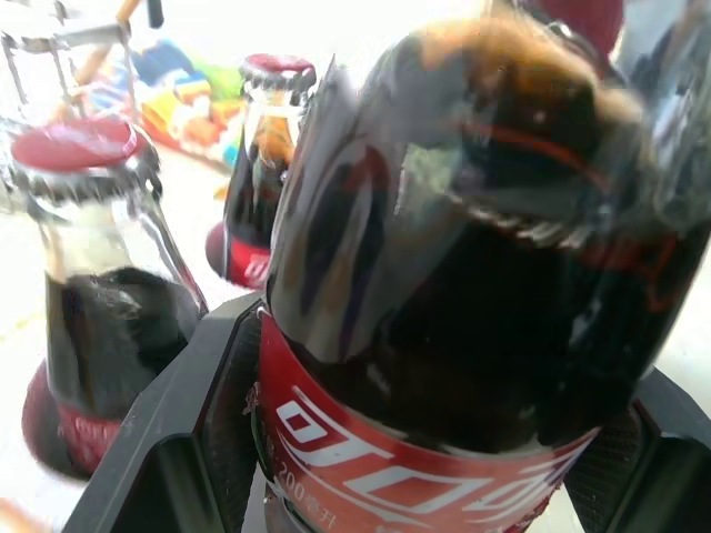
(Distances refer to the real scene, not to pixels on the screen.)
the point at (x=132, y=258) / the point at (x=19, y=178) distance: 3.0cm
the point at (x=204, y=170) / the point at (x=269, y=368) distance: 42.3cm
the point at (x=654, y=484) / the point at (x=252, y=462) distance: 6.1cm
sensor-to-point at (x=654, y=484) distance: 6.1cm
the point at (x=204, y=170) depth (from camera): 44.8cm
the point at (x=19, y=178) camera distance: 9.7cm
the point at (x=132, y=258) distance to camera: 11.5cm
range to the point at (x=252, y=462): 7.4cm
